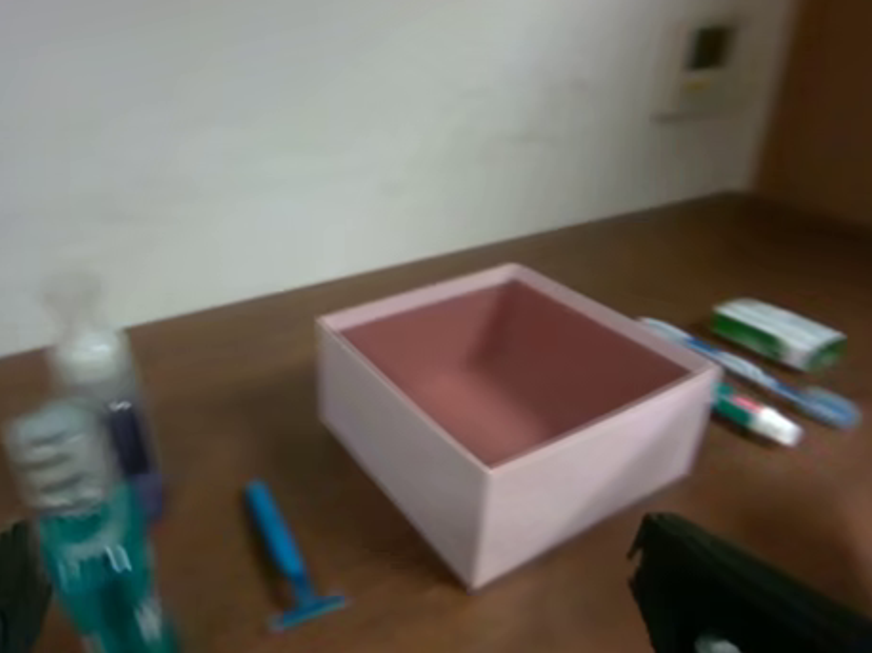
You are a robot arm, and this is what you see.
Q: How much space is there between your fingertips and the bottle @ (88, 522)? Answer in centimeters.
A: About 16.9 cm from the bottle @ (88, 522).
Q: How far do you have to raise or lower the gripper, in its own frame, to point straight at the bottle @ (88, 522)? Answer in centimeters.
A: The TCP, moving up or down in the tool frame to center on the bottle @ (88, 522), needs to go 9.4 cm down.
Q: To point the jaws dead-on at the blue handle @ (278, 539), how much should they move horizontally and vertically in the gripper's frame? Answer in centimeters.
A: Shift 4.0 cm to the left and 20.5 cm down.
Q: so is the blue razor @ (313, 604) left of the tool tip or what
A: yes
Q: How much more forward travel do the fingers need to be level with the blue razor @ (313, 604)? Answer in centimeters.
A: Roughly 17.5 cm.
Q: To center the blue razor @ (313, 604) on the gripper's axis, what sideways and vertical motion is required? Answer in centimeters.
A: The in-plane displacement from the gripper axis to the blue razor @ (313, 604) amounts to 1.9 cm to the left and 22.2 cm down.
